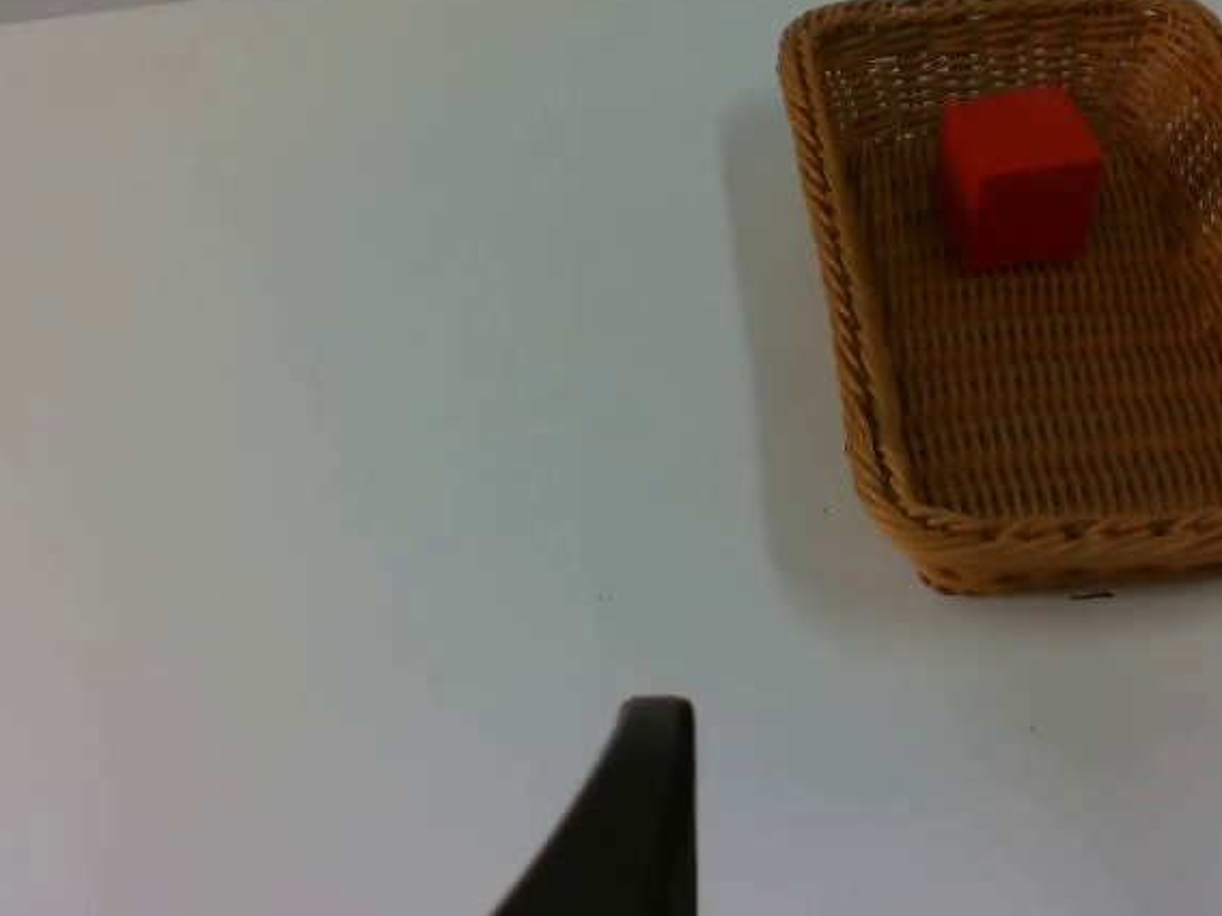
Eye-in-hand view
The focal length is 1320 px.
Which half of the photo should I crop off to remove the part of the basket at pixel (841,313), right or left?
Answer: right
If this photo were cropped to just its right half, would most of the basket at pixel (841,313) survive the crop?
Answer: yes
